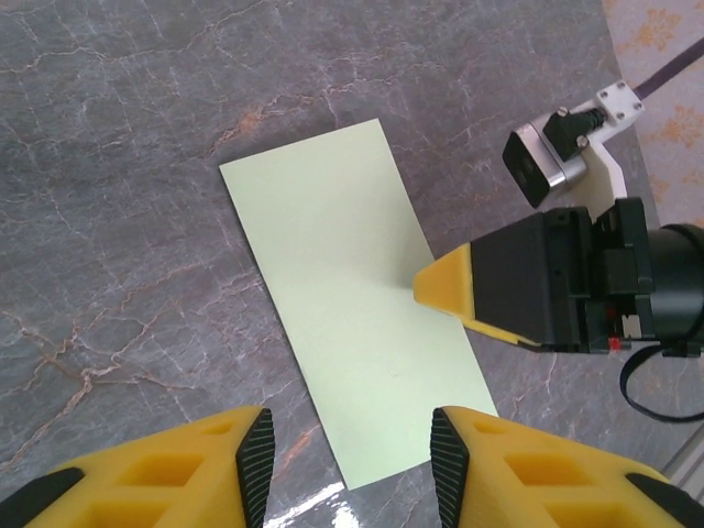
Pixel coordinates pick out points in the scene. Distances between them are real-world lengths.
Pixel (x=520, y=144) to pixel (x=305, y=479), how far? 21.3 centimetres
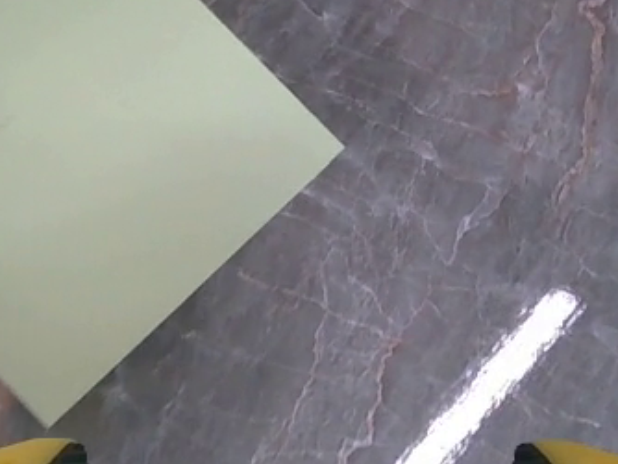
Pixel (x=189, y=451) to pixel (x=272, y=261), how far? 5.0 centimetres
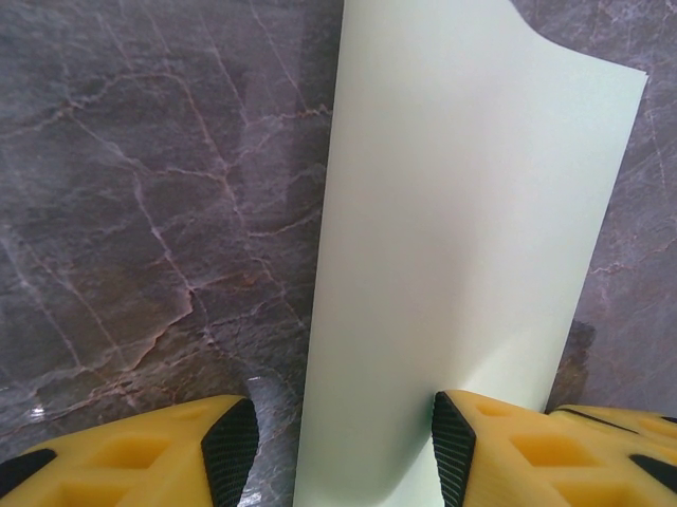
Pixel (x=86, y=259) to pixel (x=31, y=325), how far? 1.5 centimetres
